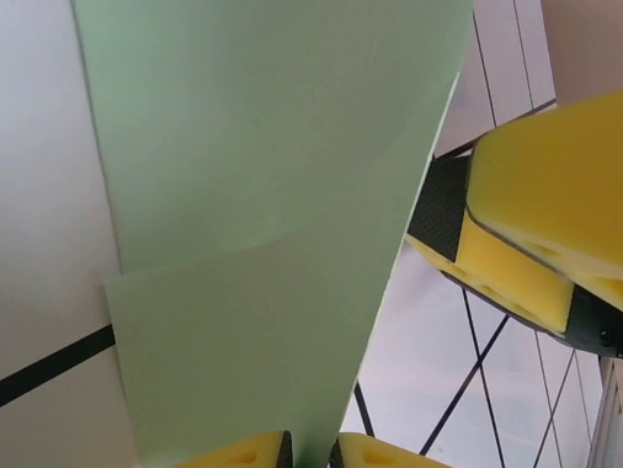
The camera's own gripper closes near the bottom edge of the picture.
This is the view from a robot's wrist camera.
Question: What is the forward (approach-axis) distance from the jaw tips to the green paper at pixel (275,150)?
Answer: About 3.0 centimetres.

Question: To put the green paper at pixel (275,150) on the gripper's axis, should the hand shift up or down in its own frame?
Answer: Up.

